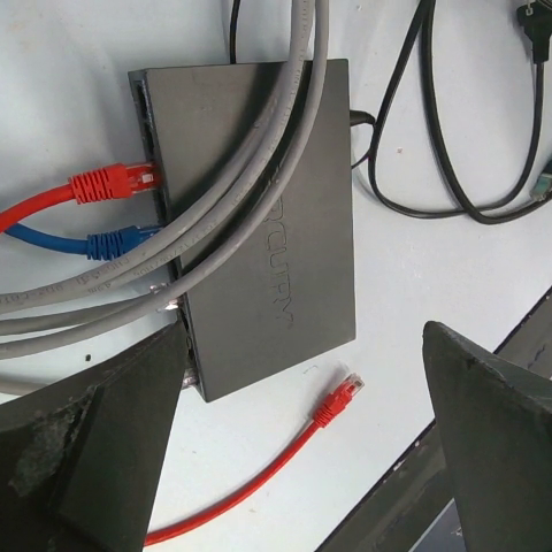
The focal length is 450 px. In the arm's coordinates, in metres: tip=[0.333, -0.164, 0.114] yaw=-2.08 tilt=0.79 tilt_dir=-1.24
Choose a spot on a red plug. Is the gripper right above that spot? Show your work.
Red plug: at (340, 397)
Spot straight below the gripper: (211, 274)
Error right in the image: about 0.093 m
Error up in the image: about -0.111 m
Image right, in the arm's axes = (cos(yaw), sin(yaw)) = (cos(-2.08), sin(-2.08)) = (-0.487, -0.873)
Image up, in the arm's axes = (-sin(yaw), cos(yaw)) = (0.873, -0.487)
Move = error right * image right + error up * image up = 0.093 * (-0.487, -0.873) + (-0.111) * (0.873, -0.487) = (-0.142, -0.027) m
New position = tip + move = (0.333, -0.164) + (-0.142, -0.027) = (0.191, -0.191) m
Length of the move = sqrt((-0.142)^2 + (-0.027)^2) = 0.145 m
Lined up (within 0.02 m)? 0.145 >= 0.02, so no
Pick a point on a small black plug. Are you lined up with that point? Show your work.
Small black plug: at (537, 20)
Spot straight below the gripper: (211, 274)
Error right in the image: about 0.257 m
Error up in the image: about 0.137 m
Image right, in the arm's axes = (cos(yaw), sin(yaw)) = (cos(-2.08), sin(-2.08)) = (-0.487, -0.873)
Image up, in the arm's axes = (-sin(yaw), cos(yaw)) = (0.873, -0.487)
Move = error right * image right + error up * image up = 0.257 * (-0.487, -0.873) + 0.137 * (0.873, -0.487) = (-0.006, -0.291) m
New position = tip + move = (0.333, -0.164) + (-0.006, -0.291) = (0.327, -0.455) m
Length of the move = sqrt((-0.006)^2 + (-0.291)^2) = 0.291 m
Lined up (within 0.02 m)? 0.291 >= 0.02, so no
